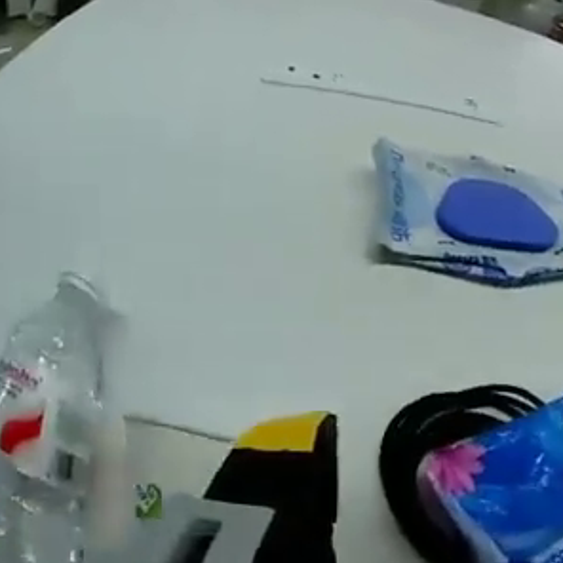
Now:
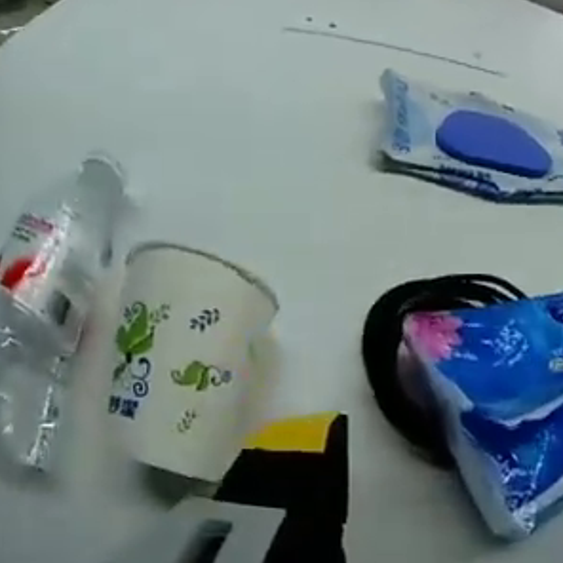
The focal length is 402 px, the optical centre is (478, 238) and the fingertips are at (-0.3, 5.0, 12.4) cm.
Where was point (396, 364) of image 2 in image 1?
[416, 488]
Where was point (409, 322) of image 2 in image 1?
[430, 457]
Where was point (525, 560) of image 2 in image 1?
out of view
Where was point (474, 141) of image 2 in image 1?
[477, 217]
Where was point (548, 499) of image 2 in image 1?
out of view
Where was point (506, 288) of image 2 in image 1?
[523, 395]
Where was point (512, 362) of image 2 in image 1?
[535, 485]
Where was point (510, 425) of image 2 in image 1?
[538, 561]
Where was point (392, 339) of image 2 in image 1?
[411, 462]
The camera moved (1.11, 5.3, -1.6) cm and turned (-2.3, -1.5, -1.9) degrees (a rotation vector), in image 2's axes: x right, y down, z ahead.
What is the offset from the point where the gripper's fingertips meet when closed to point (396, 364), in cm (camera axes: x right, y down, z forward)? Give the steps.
Same point in image 1: (416, 488)
Lens distortion: too large to triangulate
Depth by eye ≈ 18.6 cm
Right of the camera ≈ -4.0 cm
Down from the camera ≈ 6.1 cm
Offset = (right, down, depth) - fingertips = (-4.0, 6.1, 18.6) - (-0.3, 5.0, 12.4) = (-3.7, 1.1, 6.2) cm
Would the fingertips close on that exact spot? no
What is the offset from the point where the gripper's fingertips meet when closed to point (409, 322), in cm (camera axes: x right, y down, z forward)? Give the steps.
Same point in image 1: (430, 457)
Lens distortion: too large to triangulate
Depth by eye ≈ 17.5 cm
Right of the camera ≈ -3.1 cm
Down from the camera ≈ 3.8 cm
Offset = (right, down, depth) - fingertips = (-3.1, 3.8, 17.5) - (-0.3, 5.0, 12.4) = (-2.8, -1.2, 5.1) cm
Would the fingertips close on that exact spot? no
